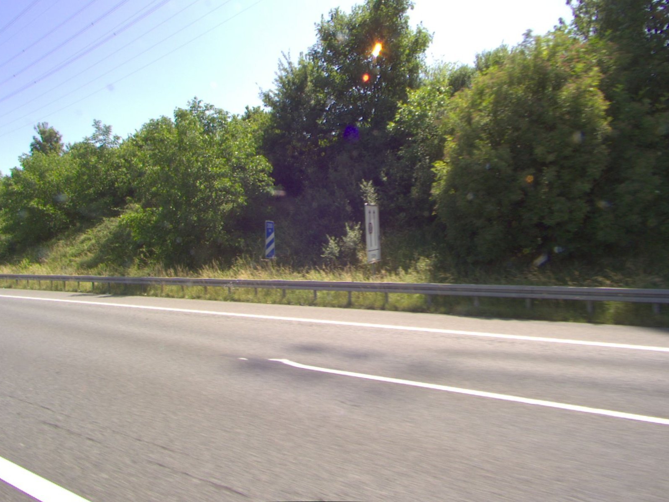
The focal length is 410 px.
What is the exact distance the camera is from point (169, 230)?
21979 millimetres

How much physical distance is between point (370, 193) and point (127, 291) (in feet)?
39.9

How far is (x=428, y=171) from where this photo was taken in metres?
18.5

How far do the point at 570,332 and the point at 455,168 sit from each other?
7.97 meters

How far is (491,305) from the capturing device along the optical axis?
11659 millimetres

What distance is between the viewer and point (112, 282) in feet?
66.6

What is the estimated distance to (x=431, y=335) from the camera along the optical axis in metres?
8.38

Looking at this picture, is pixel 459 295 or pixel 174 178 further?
pixel 174 178

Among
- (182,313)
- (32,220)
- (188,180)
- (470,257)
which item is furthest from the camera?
(32,220)

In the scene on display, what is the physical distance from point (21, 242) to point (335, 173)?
2838cm

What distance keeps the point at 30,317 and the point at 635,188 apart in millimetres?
17822

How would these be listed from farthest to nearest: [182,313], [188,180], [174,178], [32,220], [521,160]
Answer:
1. [32,220]
2. [188,180]
3. [174,178]
4. [521,160]
5. [182,313]

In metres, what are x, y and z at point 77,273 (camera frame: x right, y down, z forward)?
(-14.15, 1.19, 21.95)

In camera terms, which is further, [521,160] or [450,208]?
[450,208]

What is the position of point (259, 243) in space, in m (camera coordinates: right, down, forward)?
(-3.90, -0.39, 21.21)

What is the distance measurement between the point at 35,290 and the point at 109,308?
1182cm

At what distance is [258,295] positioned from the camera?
15.4 metres

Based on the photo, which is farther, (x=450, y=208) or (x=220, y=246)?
(x=220, y=246)

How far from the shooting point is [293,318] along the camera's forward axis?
419 inches

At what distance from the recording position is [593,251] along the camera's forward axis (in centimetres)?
1412

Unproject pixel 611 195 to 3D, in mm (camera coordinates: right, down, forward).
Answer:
(8808, -1695, 13543)

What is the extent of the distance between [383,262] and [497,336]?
31.6 ft

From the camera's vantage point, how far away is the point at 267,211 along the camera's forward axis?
22.1m
